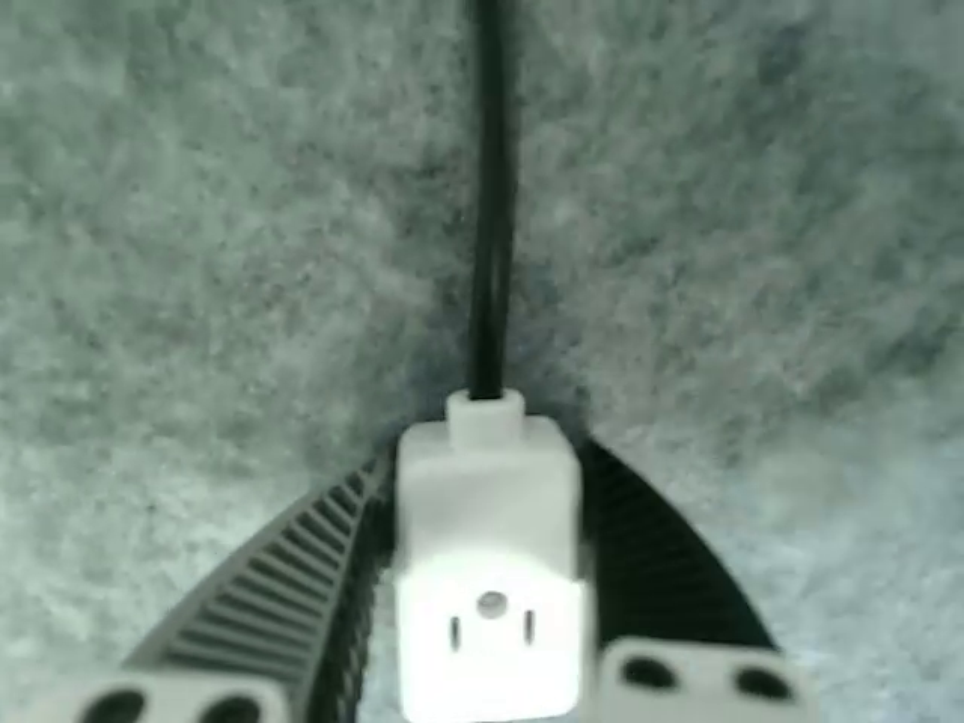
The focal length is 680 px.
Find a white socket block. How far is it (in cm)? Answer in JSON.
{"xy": [490, 594], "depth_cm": 10.9}
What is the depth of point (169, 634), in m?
0.081
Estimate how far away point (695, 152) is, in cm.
10.0
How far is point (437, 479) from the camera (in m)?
0.101
